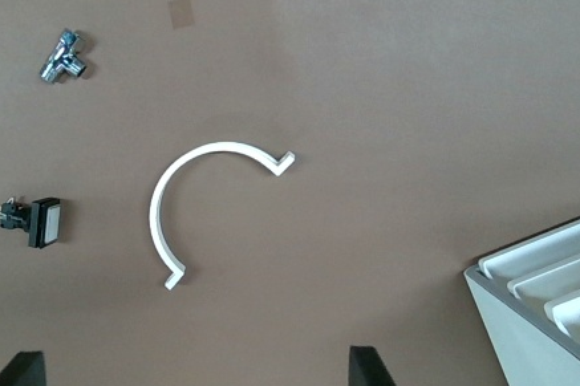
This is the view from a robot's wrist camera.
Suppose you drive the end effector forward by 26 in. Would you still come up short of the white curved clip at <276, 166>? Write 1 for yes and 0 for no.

0

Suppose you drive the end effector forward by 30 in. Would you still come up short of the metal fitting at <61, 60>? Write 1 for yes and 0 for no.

0

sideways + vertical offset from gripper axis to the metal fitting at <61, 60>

Left by 169 mm, up by 138 mm

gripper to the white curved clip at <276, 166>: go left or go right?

Right

